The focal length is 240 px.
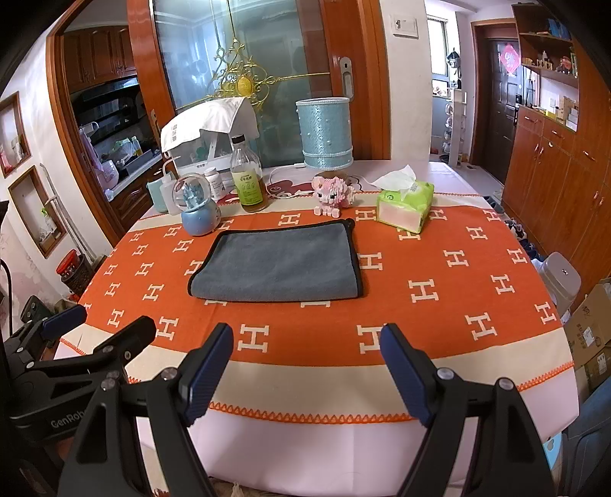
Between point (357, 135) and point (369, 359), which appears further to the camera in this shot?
point (357, 135)

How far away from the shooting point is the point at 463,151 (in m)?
2.38

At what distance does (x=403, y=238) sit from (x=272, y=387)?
1.168 ft

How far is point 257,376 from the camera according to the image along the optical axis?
28.0 centimetres

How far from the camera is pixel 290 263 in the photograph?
0.41 metres

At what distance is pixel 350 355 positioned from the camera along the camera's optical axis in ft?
0.94

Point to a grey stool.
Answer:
(561,275)

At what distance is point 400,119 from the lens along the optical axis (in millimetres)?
644

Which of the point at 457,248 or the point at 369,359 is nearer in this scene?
the point at 369,359

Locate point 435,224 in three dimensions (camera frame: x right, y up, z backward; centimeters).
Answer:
(28.3, 8.4, -45.3)

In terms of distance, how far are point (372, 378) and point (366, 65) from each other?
82.6 cm

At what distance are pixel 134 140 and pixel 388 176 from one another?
78.04 inches

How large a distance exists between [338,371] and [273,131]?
0.80 metres

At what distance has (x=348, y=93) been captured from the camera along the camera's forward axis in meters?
0.62

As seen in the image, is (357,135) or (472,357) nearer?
(472,357)

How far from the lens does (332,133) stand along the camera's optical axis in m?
0.49

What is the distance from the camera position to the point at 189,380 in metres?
0.07

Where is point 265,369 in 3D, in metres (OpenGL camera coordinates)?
(-0.055, -0.143, -0.286)
